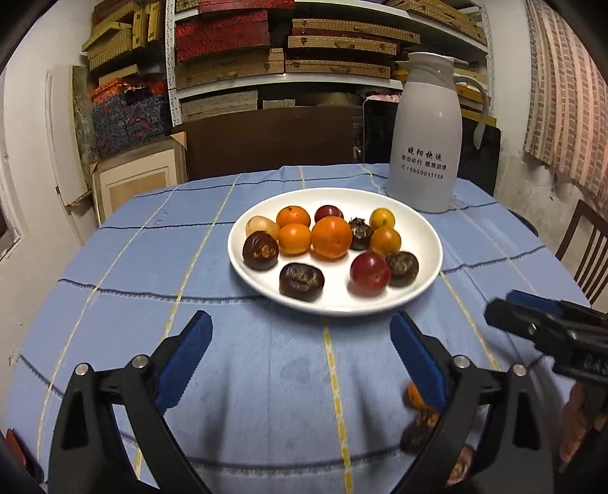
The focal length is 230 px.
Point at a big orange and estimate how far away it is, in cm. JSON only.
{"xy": [332, 234], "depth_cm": 25.1}
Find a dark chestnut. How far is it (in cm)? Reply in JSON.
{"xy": [260, 249], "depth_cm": 24.3}
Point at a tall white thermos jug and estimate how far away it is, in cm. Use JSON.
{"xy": [427, 134], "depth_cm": 31.1}
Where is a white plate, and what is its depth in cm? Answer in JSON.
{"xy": [418, 237], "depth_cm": 28.1}
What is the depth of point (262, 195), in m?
0.45
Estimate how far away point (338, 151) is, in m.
1.08
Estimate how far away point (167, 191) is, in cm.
50.6
